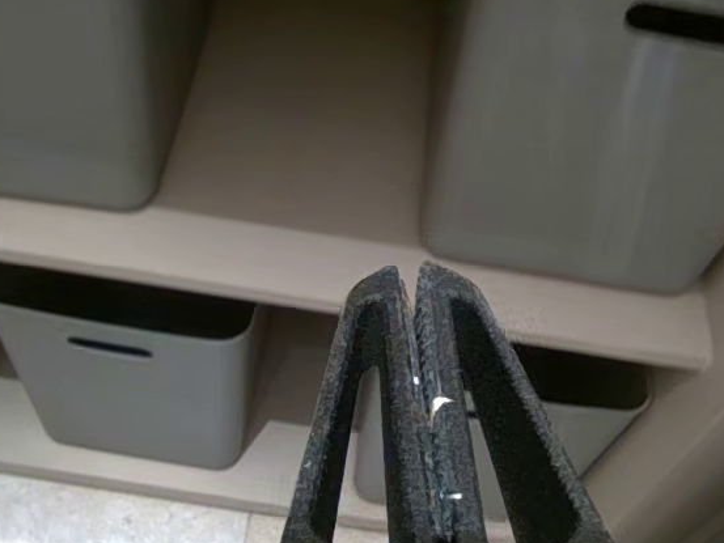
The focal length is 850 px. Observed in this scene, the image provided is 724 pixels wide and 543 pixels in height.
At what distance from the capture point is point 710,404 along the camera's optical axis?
2.185 ft

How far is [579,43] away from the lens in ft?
1.66

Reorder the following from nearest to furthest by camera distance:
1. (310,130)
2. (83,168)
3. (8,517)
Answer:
(83,168) → (310,130) → (8,517)

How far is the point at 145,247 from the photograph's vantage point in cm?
67.4

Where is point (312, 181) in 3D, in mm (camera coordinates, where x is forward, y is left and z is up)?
(745, 44, 78)

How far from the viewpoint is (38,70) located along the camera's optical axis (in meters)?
0.56

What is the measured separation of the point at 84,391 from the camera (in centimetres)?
86.7

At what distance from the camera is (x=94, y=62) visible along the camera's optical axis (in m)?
0.56

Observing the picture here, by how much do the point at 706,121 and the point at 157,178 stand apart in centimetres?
41.0

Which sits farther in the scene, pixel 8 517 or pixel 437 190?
pixel 8 517

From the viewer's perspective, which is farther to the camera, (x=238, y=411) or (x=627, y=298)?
(x=238, y=411)

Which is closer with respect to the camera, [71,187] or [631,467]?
[71,187]

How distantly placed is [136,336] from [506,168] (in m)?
0.37

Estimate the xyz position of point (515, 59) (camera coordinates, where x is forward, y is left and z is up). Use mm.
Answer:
(525, -93, 128)

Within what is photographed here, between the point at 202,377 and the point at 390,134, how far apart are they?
0.959 feet

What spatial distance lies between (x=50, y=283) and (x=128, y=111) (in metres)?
0.29

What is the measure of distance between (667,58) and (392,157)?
1.019 ft

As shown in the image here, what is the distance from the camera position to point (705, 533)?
0.71 meters

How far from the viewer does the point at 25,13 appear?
0.53 meters

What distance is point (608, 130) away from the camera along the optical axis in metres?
0.56

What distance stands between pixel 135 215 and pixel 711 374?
0.48 m

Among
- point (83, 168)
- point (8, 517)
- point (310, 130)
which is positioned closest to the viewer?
point (83, 168)

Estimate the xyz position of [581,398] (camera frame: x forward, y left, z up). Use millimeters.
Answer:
(828, -215, -125)
